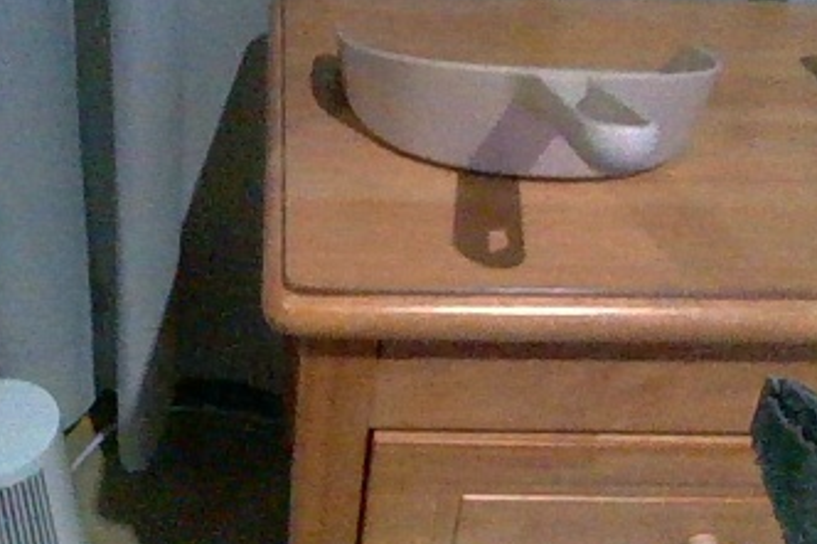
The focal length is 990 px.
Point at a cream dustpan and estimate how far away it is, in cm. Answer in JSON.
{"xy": [498, 119], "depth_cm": 52.1}
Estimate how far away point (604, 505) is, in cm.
51.9
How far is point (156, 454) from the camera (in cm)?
101.7
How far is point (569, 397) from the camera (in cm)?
47.8
